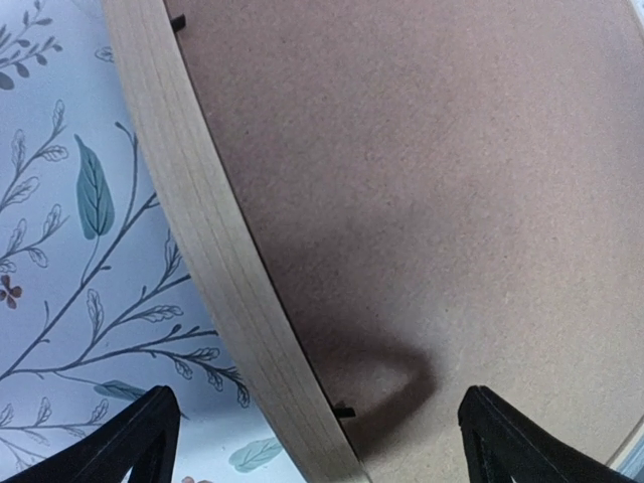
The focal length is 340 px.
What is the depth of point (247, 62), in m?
0.091
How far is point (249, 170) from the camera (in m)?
0.092
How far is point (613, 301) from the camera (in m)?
0.133
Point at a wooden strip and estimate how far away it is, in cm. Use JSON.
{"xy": [188, 176], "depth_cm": 7.8}
